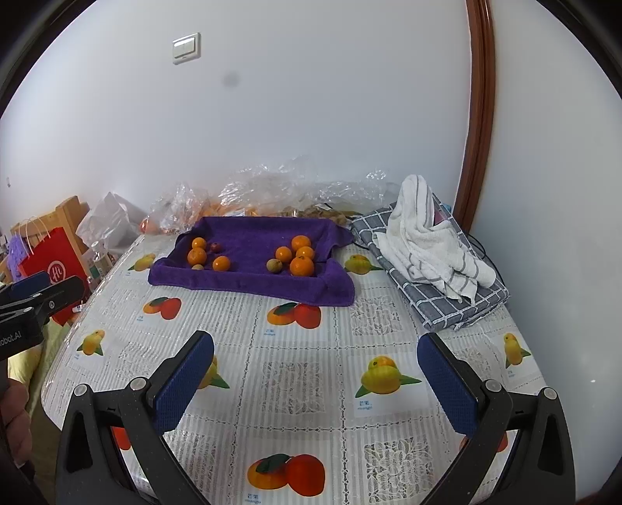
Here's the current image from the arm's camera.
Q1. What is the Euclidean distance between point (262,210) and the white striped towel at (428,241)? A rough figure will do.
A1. about 38 centimetres

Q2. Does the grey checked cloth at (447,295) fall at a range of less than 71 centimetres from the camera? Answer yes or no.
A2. yes

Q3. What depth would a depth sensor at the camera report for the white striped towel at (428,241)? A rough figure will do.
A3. about 38 centimetres

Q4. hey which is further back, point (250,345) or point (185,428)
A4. point (250,345)

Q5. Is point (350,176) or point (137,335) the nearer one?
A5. point (137,335)

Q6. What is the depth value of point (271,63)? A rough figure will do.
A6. about 43 centimetres

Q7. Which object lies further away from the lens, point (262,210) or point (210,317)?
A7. point (262,210)

